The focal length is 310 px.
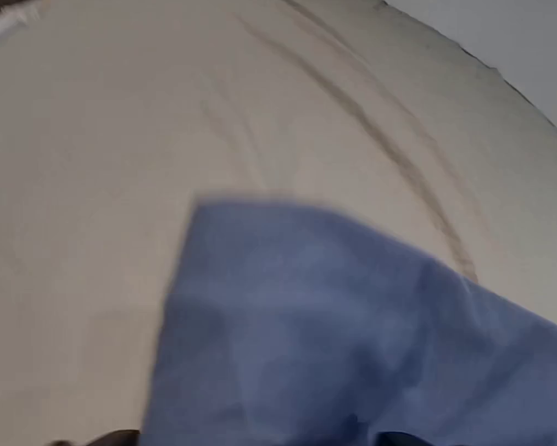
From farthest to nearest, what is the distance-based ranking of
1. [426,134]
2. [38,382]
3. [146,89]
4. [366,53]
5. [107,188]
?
[366,53] > [426,134] > [146,89] > [107,188] > [38,382]

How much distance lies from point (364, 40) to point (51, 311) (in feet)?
1.83

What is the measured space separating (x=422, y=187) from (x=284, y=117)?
0.12 meters

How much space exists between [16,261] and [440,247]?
0.26 metres

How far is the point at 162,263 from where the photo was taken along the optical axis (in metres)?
0.14

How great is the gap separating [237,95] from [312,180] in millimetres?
100

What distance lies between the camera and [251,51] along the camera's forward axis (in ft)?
0.99

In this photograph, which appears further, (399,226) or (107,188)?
(399,226)

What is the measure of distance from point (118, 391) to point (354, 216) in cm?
16.0

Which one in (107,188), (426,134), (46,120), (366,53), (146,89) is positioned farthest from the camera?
(366,53)

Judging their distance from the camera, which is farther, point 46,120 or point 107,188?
point 46,120

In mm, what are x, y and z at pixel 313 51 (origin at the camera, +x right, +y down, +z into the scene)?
(44, -211, 351)

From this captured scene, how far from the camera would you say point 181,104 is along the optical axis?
0.21 m

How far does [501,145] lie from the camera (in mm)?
403

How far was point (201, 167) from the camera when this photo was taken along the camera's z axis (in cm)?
18.1

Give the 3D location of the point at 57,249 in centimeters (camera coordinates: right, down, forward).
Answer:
(-10.8, 0.7, 12.8)

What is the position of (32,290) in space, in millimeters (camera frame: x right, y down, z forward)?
(-115, 25, 113)

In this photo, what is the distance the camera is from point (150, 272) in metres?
0.14

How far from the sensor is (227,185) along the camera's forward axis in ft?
0.58

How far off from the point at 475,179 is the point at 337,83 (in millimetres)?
171

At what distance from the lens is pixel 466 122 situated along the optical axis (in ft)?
1.27

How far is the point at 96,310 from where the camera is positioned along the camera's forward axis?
118mm
